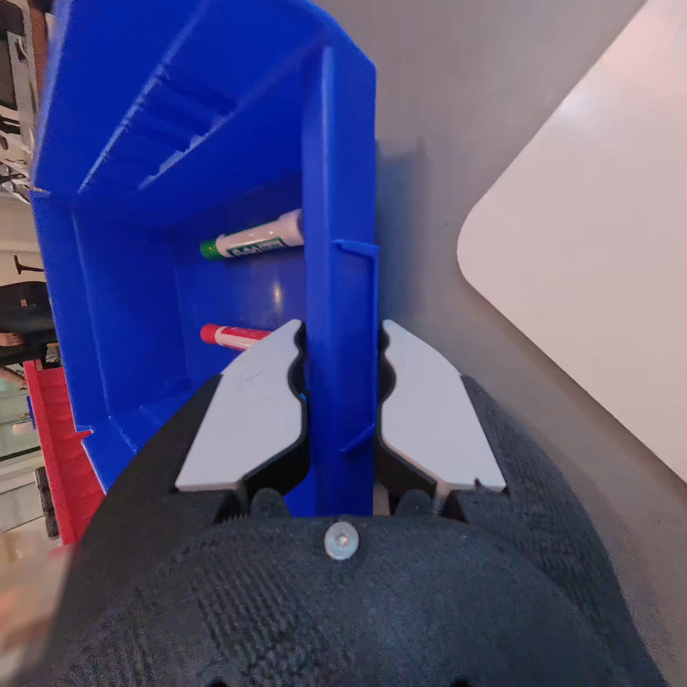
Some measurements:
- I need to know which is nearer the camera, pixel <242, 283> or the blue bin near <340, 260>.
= blue bin near <340, 260>
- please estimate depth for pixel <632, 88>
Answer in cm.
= 8.0
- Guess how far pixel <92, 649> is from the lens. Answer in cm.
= 3.9
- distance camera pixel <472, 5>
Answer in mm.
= 102
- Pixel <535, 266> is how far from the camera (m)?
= 0.101
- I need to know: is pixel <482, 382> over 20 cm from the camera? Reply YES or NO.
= NO
